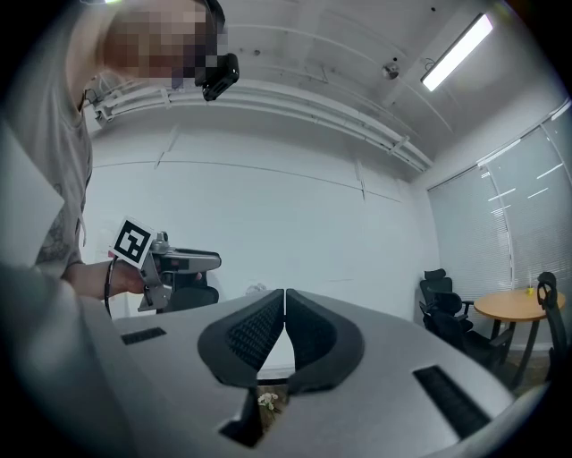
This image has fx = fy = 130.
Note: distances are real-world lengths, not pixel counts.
The segment joining the spot at pixel column 256, row 231 and the spot at pixel column 290, row 170 has a length of 73 cm.
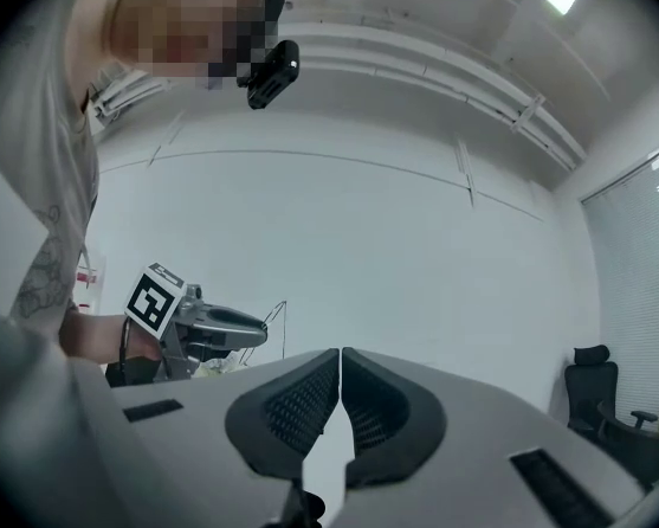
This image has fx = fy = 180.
The segment joining the spot at pixel column 421, row 313 and the spot at pixel column 408, row 244 has a length of 34 cm.
